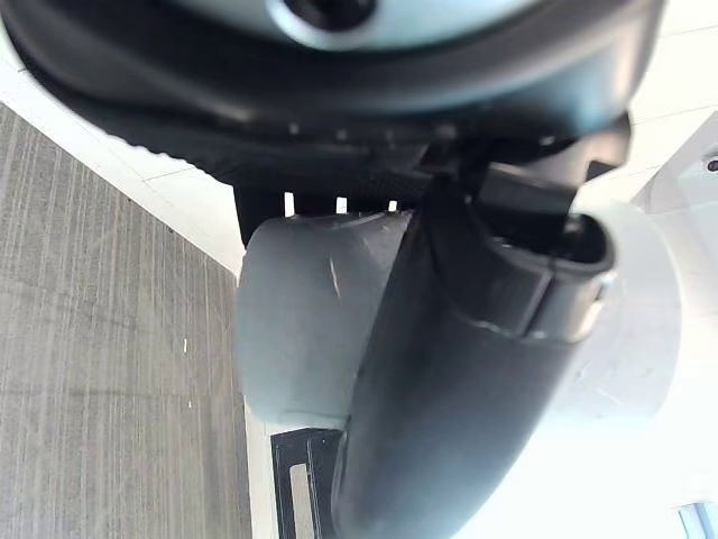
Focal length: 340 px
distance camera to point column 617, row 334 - 0.086 m
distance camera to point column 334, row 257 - 0.094 m
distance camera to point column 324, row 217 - 0.108 m
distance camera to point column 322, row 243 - 0.096 m
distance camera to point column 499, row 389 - 0.059 m
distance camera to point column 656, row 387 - 0.085 m
